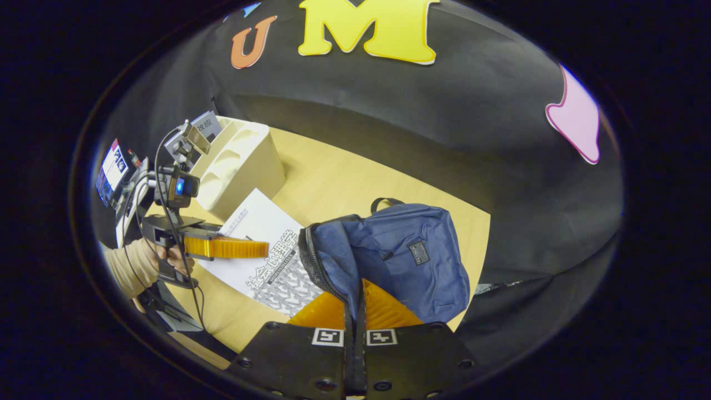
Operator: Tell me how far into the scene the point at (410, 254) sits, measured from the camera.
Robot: About 31.7 centimeters.
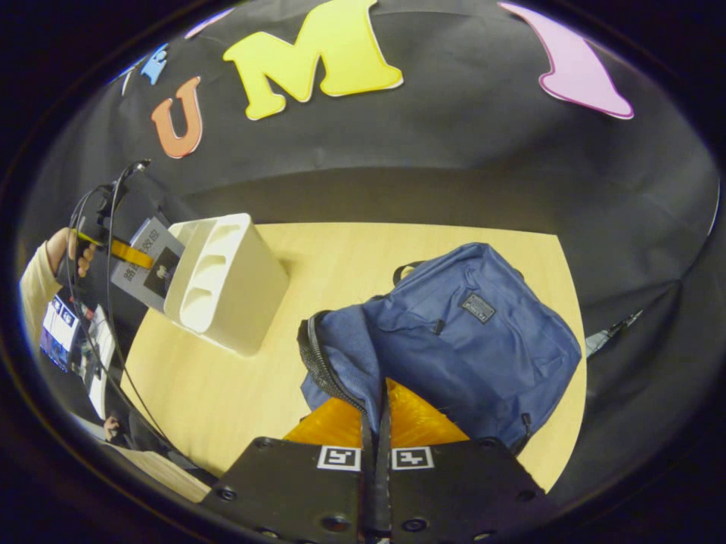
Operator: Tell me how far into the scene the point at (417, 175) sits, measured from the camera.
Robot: About 42.7 centimeters.
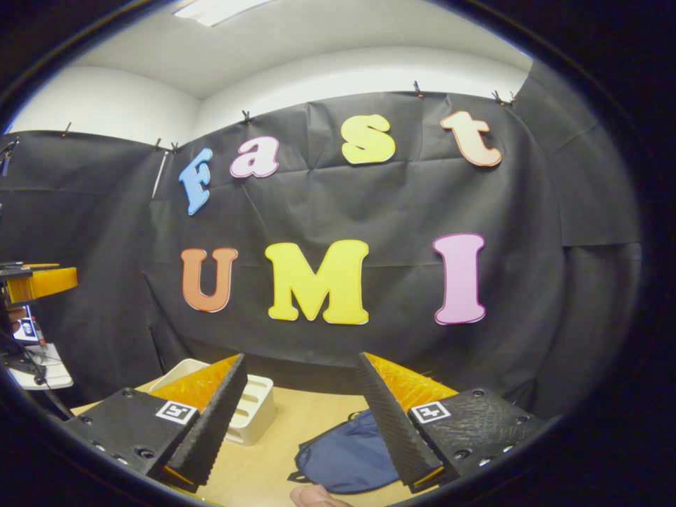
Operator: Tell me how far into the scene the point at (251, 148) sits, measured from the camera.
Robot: About 91.2 centimeters.
